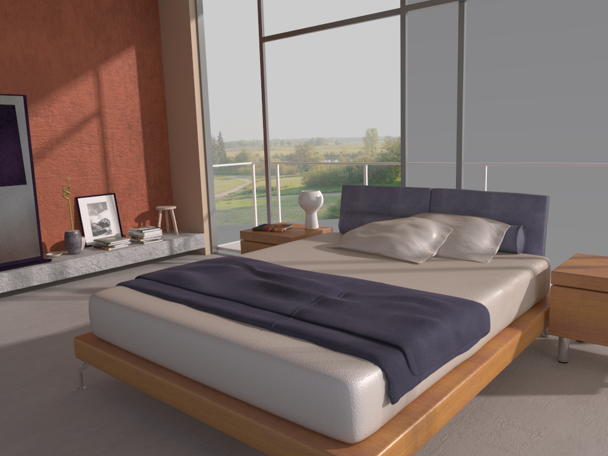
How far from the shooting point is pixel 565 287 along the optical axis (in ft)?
9.89

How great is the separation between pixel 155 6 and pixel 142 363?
16.6 ft

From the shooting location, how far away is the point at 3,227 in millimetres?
4776

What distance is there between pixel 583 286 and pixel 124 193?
16.2ft

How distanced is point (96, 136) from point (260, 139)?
17.4 m

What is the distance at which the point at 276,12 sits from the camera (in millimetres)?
22320

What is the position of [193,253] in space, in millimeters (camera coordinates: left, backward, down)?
(1376, -6577, 315)

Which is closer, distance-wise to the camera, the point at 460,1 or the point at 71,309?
the point at 460,1

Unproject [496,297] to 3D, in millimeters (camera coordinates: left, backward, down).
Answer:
(-977, -2679, 352)

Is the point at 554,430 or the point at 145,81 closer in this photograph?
the point at 554,430

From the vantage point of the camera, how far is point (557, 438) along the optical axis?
2.36 m

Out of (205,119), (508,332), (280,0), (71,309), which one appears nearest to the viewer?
(508,332)

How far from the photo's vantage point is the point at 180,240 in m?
6.14

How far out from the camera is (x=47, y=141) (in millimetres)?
5460

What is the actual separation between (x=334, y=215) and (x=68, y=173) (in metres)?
18.9

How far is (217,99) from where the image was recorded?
2247cm

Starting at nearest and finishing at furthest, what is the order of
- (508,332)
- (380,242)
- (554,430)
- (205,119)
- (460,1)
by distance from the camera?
(554,430)
(508,332)
(380,242)
(460,1)
(205,119)

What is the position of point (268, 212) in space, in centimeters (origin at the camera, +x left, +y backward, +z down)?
(39, -582, -17)

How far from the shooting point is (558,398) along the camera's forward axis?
2713 mm

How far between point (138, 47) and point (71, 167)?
163 centimetres

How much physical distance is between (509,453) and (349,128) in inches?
870

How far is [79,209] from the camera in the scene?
5.75 metres

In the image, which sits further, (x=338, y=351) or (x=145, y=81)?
(x=145, y=81)
